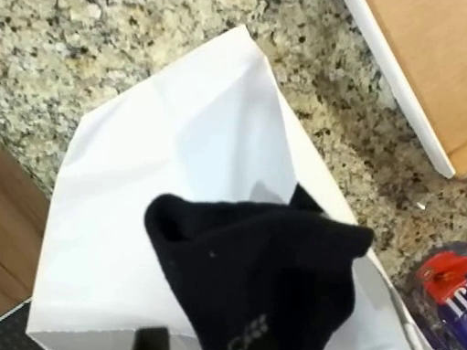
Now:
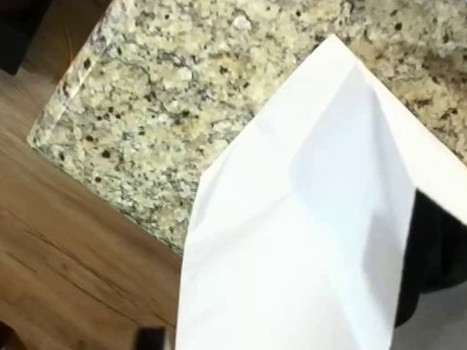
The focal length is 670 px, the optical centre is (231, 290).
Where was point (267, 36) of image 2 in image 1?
[183, 4]
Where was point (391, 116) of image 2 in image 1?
[286, 116]
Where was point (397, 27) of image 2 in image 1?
[300, 40]
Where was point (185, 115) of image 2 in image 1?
[82, 51]
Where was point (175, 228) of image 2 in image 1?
[41, 160]
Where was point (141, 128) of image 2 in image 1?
[34, 49]
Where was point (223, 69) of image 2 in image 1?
[132, 21]
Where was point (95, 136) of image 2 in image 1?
out of view
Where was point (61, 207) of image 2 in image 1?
out of view
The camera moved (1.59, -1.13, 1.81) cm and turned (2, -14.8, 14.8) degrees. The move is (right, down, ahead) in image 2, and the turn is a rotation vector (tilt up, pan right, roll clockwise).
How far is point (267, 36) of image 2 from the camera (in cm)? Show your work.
In image 1: (183, 4)
Lens distortion: small
Without the rotation = (183, 4) rotated by (-2, 14.8, -14.8) degrees = (287, 30)
Disparity in x = 287 - 267 = 20 px
Pixels from centre = 287 - 231 = 56 px
Depth = (focal length × move right - pixels from centre × move ahead) / disparity = (670 × 1.59 - 56 × 1.81) / 20 = (1065.3 - 101.36) / 20 = 963.94 / 20 = 48.2 cm
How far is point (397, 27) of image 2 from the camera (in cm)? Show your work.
In image 1: (300, 40)
Lens distortion: small
Without the rotation = (300, 40) rotated by (-2, 14.8, -14.8) degrees = (412, 22)
Disparity in x = 412 - 397 = 15 px
Pixels from centre = 412 - 231 = 181 px
Depth = (focal length × move right - pixels from centre × move ahead) / disparity = (670 × 1.59 - 181 × 1.81) / 15 = (1065.3 - 327.61) / 15 = 737.69 / 15 = 49.2 cm
